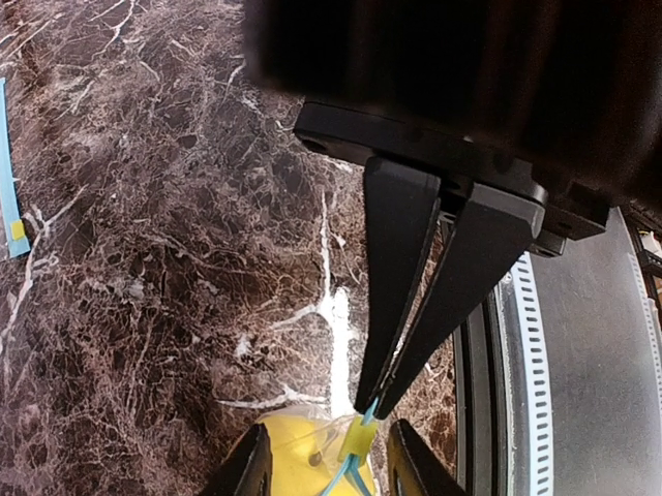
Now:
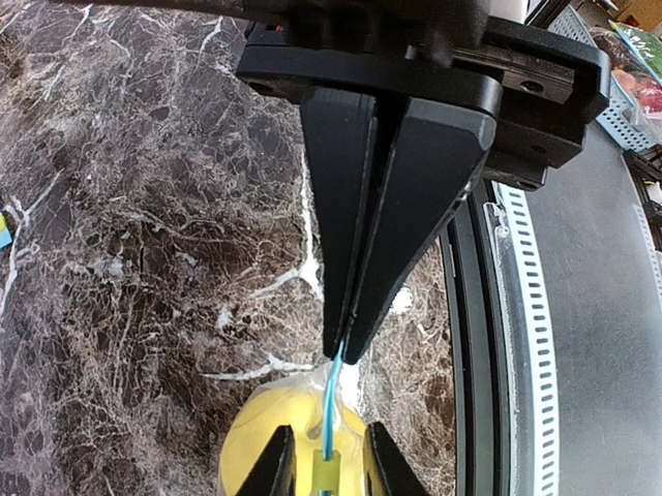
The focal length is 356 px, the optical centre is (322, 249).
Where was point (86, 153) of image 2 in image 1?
[112, 171]
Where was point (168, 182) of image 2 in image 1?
[193, 210]
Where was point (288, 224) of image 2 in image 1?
[307, 261]
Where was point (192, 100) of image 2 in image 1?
[219, 132]
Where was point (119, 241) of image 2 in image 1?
[141, 263]
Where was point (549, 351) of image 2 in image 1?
[546, 393]
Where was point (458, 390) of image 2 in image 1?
[460, 427]
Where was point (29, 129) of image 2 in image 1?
[54, 140]
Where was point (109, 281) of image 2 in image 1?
[129, 301]
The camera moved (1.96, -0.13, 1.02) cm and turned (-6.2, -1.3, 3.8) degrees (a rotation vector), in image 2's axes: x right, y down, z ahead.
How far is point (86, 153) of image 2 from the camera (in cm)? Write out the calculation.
Same point in image 1: (112, 171)
Lens distortion: too large to triangulate
Depth ≈ 22.7 cm
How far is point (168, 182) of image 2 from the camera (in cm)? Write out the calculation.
Same point in image 1: (193, 210)
Lens distortion: too large to triangulate
Depth ≈ 23.9 cm
